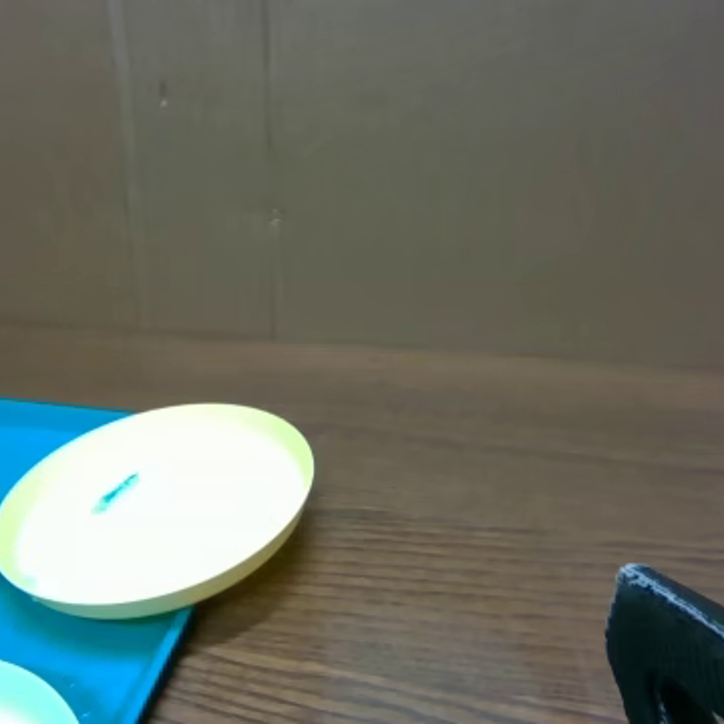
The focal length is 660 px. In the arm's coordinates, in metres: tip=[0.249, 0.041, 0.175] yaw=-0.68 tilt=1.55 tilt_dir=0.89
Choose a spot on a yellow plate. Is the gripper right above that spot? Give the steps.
Yellow plate: pixel (153, 509)
Where the gripper would land: below the image
Gap right in the image ≈ -0.090 m
Gap up in the image ≈ 0.249 m
Image right, in the arm's axes = (cos(yaw), sin(yaw)) = (cos(-0.68), sin(-0.68)) = (0.778, -0.629)
Image up, in the arm's axes = (-sin(yaw), cos(yaw)) = (0.629, 0.778)
Move = gap right × image right + gap up × image up = -0.090 × (0.778, -0.629) + 0.249 × (0.629, 0.778) = (0.087, 0.250) m
Goal = tip + move = (0.249, 0.041) + (0.087, 0.250) = (0.336, 0.291) m
Distance to move = √(0.087² + 0.250²) = 0.265 m
Lined up (within 0.02 m)? 0.265 ≥ 0.02, so no
